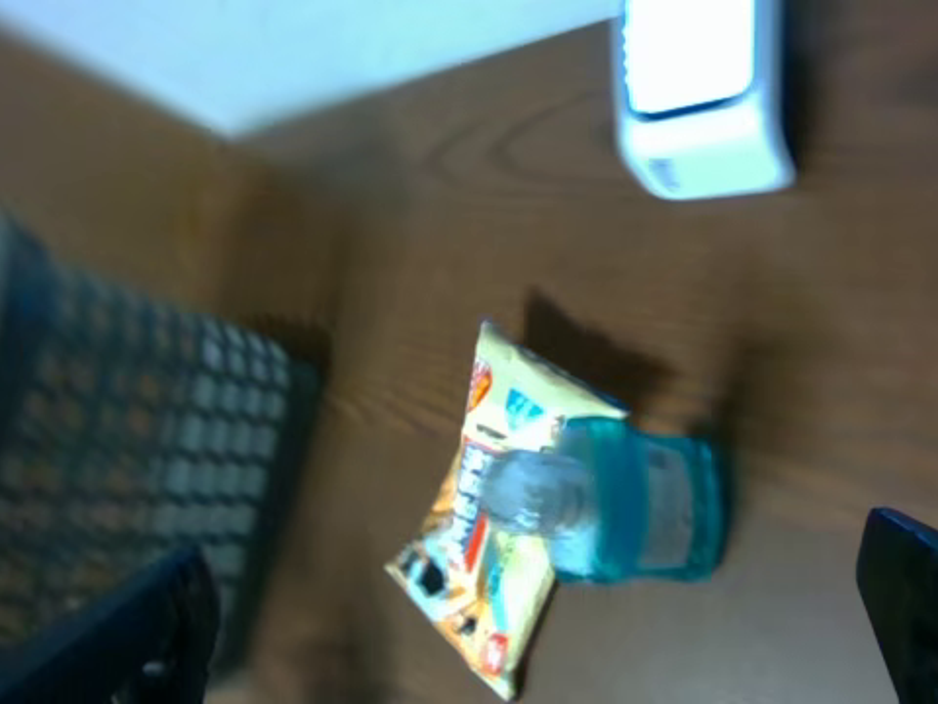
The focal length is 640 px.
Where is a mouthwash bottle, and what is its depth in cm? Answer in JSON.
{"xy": [616, 495], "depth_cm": 26.2}
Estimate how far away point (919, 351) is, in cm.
31.5
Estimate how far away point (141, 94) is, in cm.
86.3
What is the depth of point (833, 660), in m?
0.306
